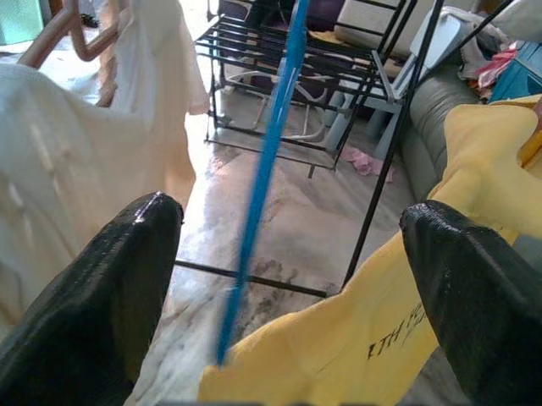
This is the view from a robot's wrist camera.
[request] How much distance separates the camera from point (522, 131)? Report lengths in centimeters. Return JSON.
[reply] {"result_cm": 21.6}
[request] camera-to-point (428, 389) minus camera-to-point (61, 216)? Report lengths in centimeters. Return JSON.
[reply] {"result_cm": 59.5}
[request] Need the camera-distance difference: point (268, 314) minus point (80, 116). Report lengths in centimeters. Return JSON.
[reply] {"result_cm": 65.5}
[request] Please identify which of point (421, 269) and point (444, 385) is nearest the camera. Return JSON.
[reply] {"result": "point (421, 269)"}
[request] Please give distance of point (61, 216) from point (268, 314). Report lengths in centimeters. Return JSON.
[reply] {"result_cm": 74.3}
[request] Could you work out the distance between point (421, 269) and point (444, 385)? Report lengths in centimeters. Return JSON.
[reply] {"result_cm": 99.3}
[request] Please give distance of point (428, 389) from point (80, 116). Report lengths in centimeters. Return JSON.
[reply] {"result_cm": 96.5}
